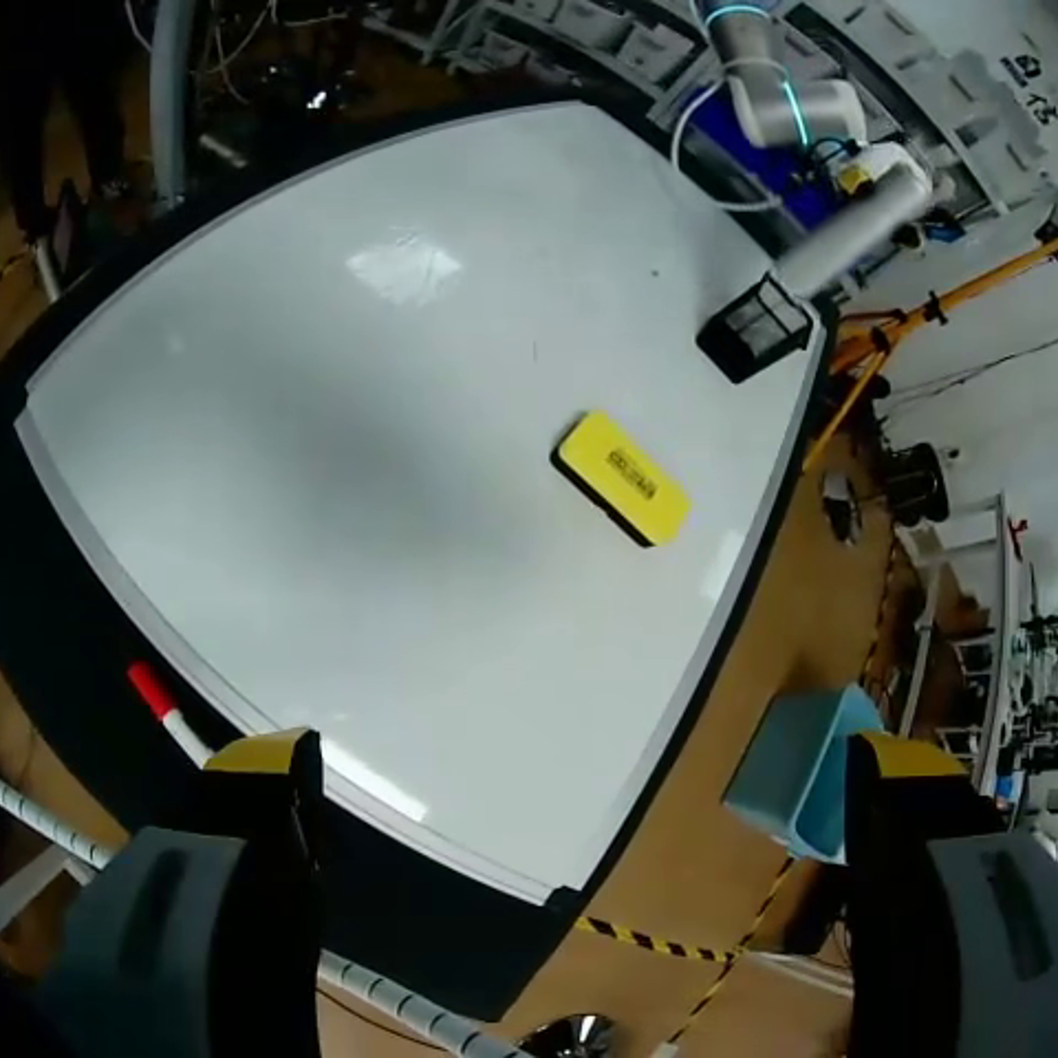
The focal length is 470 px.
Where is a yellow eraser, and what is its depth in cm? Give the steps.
Pixel: (600, 457)
Opposite edges: (572, 430), (675, 533)
Span in the image = sqrt((675 - 572)^2 + (533 - 430)^2) = 146 px
Actual span: about 11.0 cm
Distance from the camera = focal length * actual span / span in the image = 470 * 11.0 / 146 = 35.4 cm
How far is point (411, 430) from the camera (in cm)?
29.6
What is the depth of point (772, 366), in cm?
53.7
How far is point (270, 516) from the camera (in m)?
0.24
